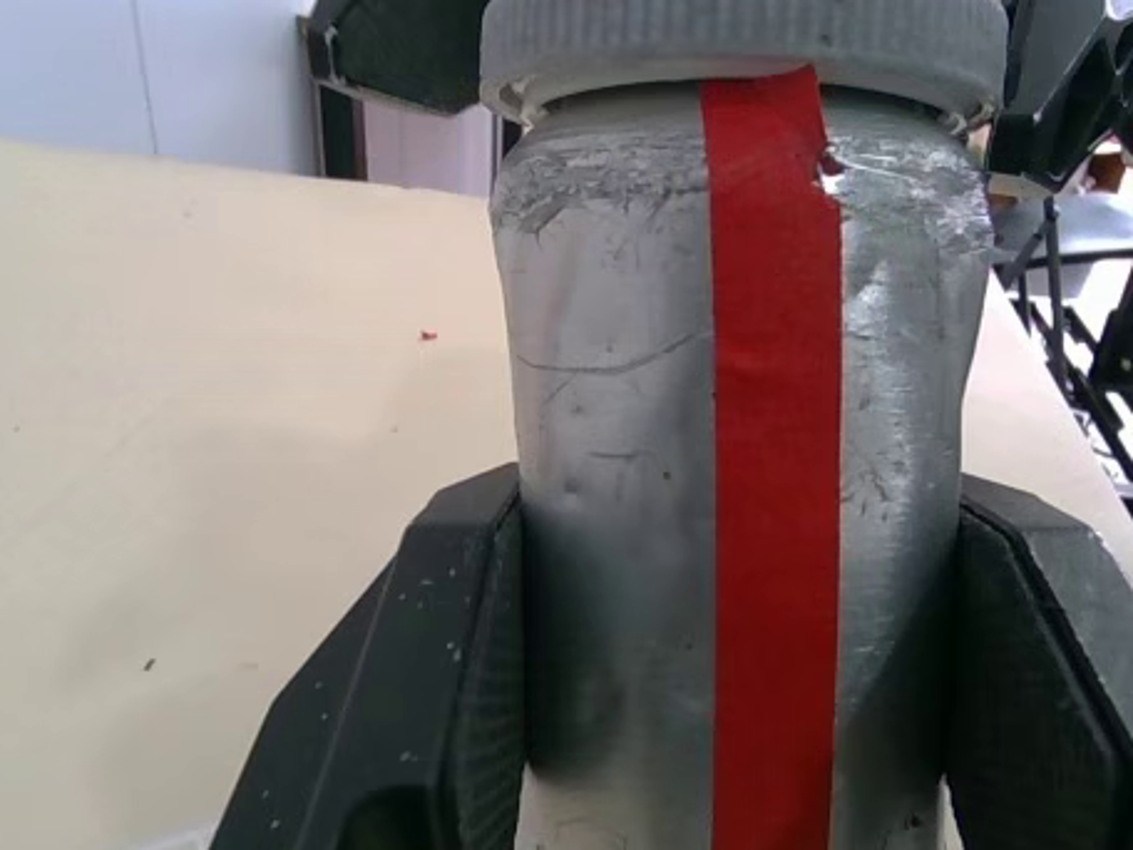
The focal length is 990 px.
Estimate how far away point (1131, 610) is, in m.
0.068
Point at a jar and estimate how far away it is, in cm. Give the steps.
Location: (605, 456)
Edges: (520, 482), (960, 482)
Span in the image = 960 - 520 = 440 px
True span ≈ 3.7 cm
Distance = focal length · true span / span in the image = 990 · 3.7 / 440 = 8.3 cm
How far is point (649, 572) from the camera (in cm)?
7.6
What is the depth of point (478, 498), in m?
0.086
